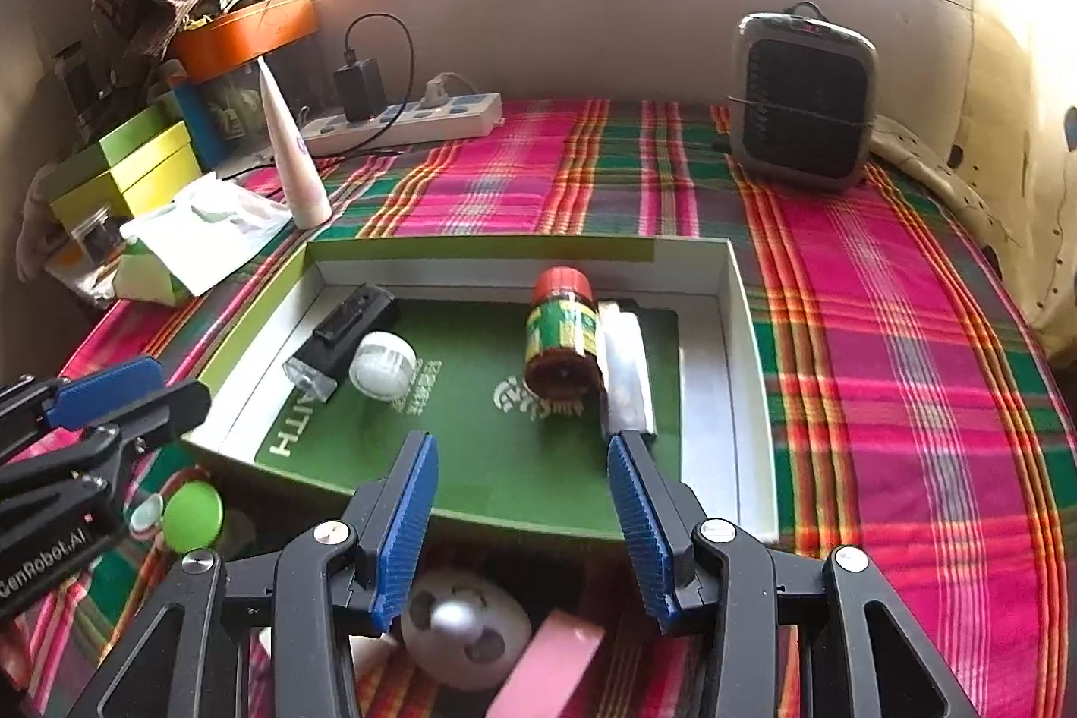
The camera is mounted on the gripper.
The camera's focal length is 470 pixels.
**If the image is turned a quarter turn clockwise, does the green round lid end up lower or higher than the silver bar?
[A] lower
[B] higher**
B

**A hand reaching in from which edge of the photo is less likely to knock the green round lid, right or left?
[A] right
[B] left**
A

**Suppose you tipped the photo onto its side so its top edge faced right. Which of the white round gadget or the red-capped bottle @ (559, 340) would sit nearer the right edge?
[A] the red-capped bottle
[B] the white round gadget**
A

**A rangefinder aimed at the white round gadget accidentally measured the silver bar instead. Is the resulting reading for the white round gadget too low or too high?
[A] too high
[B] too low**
A

